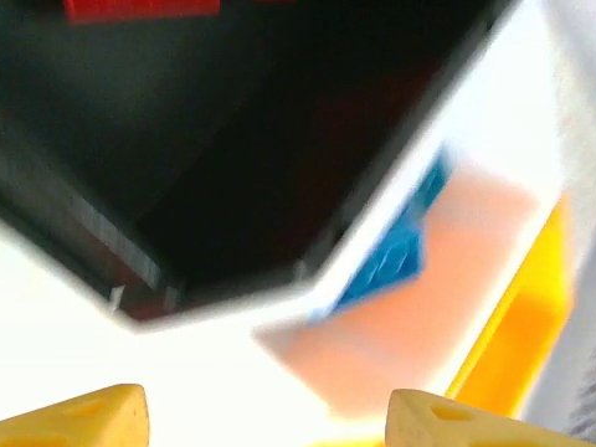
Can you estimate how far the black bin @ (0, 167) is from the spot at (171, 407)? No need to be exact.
About 15 cm

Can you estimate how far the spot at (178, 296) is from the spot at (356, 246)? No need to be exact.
About 6 cm

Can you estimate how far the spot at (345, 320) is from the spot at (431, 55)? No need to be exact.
About 15 cm

